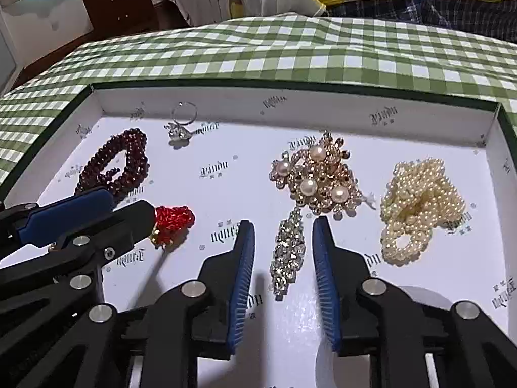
The depth of the pearl-and-gold brooch at (317, 176) is 166 millimeters.
The depth at the crystal brooch at (289, 252) is 146 millimeters.
Going straight from the crystal brooch at (289, 252) to the pearl-and-gold brooch at (317, 176) covers 44 millimeters.
